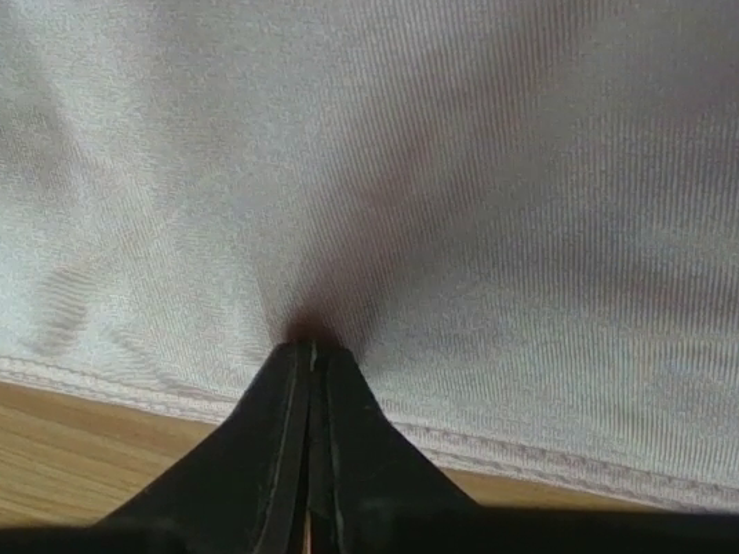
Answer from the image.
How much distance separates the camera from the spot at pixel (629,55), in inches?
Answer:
3.9
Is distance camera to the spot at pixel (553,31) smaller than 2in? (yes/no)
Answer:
no
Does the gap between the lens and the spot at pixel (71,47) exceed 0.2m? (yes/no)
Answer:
no
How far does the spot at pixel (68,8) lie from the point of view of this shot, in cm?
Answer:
11.8
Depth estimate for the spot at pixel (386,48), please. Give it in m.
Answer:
0.107
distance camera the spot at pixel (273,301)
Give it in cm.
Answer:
14.5
